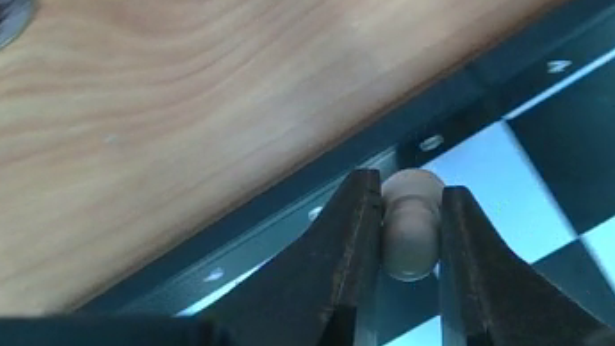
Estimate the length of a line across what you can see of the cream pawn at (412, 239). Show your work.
Physical span ≈ 2.0 cm
Edges: (412, 168), (412, 280)
Span in pixels = 280 - 168 = 112 px
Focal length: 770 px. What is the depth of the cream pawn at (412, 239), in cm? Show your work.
Depth = focal length × physical span / span in pixels = 770 × 2.0 / 112 = 13.8 cm
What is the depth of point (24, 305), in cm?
21.2
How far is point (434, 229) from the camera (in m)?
0.136
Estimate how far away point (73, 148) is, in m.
0.201
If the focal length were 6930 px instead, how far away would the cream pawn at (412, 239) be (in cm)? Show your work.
Depth = focal length × physical span / span in pixels = 6930 × 2.0 / 112 = 123.8 cm
